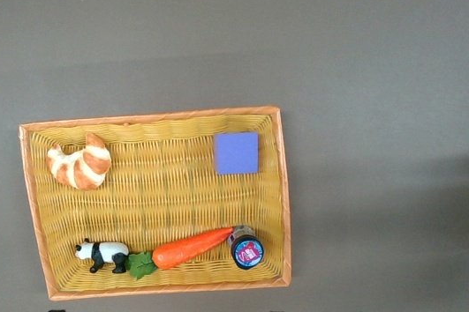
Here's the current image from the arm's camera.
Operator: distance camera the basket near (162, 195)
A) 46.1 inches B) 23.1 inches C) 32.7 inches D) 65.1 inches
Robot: B
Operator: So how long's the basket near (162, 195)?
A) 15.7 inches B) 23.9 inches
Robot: A
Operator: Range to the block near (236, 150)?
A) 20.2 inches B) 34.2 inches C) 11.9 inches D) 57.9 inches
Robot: A
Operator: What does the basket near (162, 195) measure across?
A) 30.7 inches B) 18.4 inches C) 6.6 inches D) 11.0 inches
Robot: D
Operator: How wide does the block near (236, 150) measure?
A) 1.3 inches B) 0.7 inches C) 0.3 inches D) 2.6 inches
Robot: D
